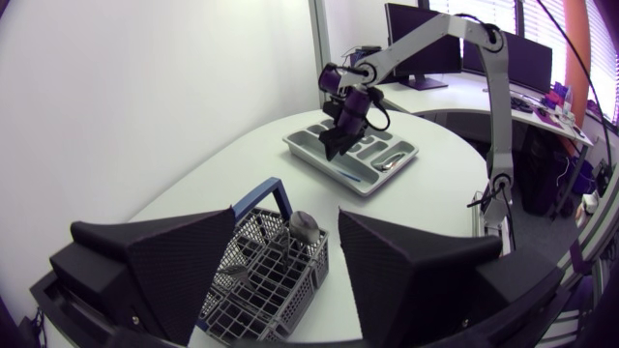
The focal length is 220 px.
By my estimate, the spoon at 304,225 is 24 cm from the camera.
The estimated width of the spoon at 304,225 is 4 cm.
